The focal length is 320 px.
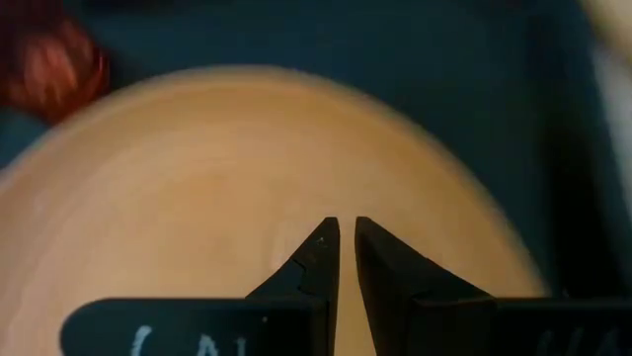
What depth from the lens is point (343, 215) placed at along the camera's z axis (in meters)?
0.144

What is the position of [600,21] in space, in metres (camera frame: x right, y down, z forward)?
(0.133, -0.076, 0.150)

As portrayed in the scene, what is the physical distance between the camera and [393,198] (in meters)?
0.140

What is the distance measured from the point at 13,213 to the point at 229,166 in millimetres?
110

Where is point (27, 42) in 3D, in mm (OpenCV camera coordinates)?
(-147, -70, 160)

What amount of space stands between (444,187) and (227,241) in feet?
0.339

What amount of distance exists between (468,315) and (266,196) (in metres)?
0.119

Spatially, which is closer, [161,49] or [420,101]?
[420,101]

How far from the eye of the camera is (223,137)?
152 millimetres

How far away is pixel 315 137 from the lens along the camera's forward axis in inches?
5.71

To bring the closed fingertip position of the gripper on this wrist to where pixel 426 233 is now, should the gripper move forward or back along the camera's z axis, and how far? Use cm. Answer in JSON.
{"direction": "forward", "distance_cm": 2.7}

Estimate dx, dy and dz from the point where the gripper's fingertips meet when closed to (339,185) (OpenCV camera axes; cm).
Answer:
(-0.1, -1.7, 3.5)

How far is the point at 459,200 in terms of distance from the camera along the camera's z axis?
140mm

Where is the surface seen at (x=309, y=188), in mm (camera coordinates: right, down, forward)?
(-4, 3, 147)

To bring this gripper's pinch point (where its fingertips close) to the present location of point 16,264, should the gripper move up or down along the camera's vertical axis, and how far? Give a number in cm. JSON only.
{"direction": "down", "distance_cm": 2.1}

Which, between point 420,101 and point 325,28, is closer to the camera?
point 420,101

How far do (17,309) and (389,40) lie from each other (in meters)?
0.225

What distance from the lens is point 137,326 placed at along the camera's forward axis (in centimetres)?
3.5

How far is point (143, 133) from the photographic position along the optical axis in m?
0.154

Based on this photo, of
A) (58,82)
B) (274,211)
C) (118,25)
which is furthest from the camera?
(118,25)

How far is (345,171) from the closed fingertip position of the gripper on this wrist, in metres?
0.042

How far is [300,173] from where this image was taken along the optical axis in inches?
5.78

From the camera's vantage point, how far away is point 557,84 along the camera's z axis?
14.6 cm

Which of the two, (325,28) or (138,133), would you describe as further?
(325,28)

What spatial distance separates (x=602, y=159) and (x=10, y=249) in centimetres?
27.3

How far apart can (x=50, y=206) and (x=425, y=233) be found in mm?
180

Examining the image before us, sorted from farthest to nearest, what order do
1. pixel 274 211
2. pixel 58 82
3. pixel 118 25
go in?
pixel 118 25
pixel 58 82
pixel 274 211
